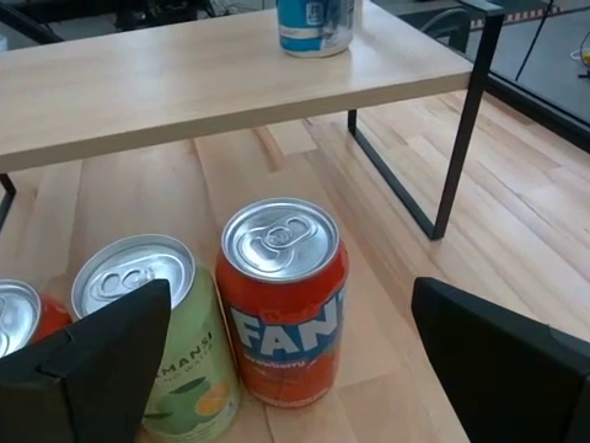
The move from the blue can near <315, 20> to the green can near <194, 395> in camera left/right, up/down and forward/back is 7.0 cm to the left, 22.3 cm down and 7.3 cm back.
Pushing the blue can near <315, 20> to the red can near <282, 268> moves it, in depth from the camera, closer
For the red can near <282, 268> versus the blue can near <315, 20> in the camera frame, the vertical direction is down.
